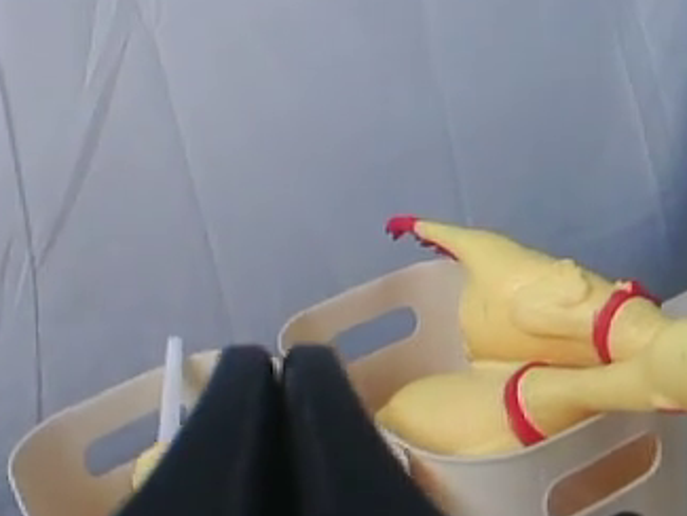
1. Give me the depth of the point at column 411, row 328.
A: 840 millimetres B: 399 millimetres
A
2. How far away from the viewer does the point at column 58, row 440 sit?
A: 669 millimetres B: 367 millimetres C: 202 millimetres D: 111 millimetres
A
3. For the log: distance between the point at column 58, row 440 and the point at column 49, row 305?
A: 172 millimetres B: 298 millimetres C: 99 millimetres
A
